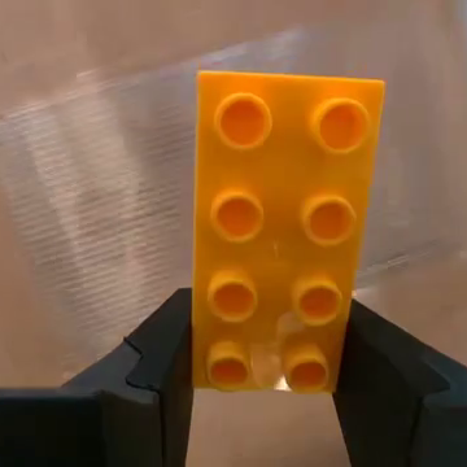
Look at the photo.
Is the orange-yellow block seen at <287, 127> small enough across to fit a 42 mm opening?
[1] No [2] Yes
2
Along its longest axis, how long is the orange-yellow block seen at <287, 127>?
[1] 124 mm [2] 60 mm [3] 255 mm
2
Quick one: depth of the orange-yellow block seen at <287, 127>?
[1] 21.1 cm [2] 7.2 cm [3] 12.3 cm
2
